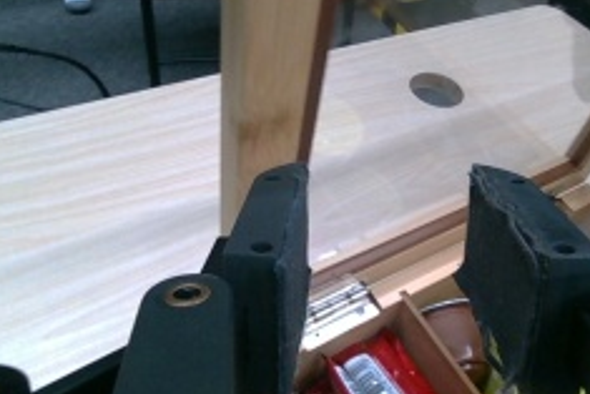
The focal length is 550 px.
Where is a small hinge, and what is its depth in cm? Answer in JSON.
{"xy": [342, 307], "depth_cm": 24.2}
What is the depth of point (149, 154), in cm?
38.2
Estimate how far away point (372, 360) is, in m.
0.242
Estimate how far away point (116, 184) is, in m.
0.359
